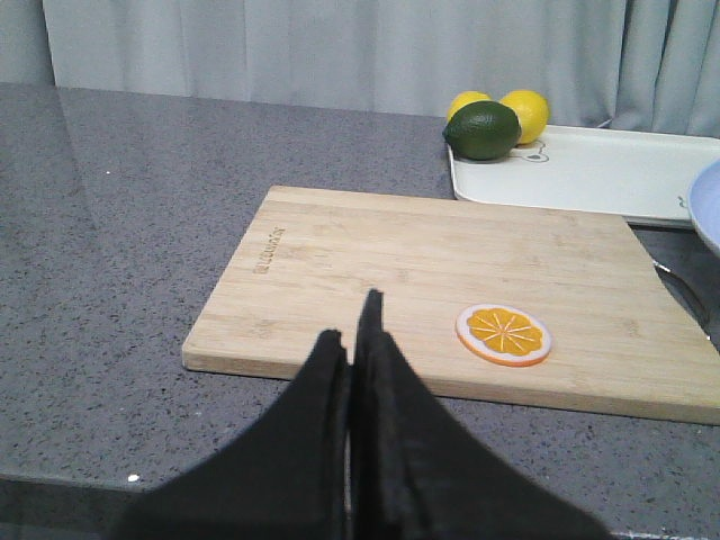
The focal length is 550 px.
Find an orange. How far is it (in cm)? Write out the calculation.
Location: (503, 334)
Endpoints: (457, 319), (549, 350)
Span in pixels = sqrt((549 - 457)**2 + (350 - 319)**2) = 97 px
True span ~ 5.8 cm
Depth = focal length * true span / span in pixels = 550 * 5.8 / 97 = 32.9 cm
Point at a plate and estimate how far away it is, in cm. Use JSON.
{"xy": [703, 196], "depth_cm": 43.0}
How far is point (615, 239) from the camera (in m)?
0.469
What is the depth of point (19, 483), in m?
0.266
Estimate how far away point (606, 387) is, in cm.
31.7
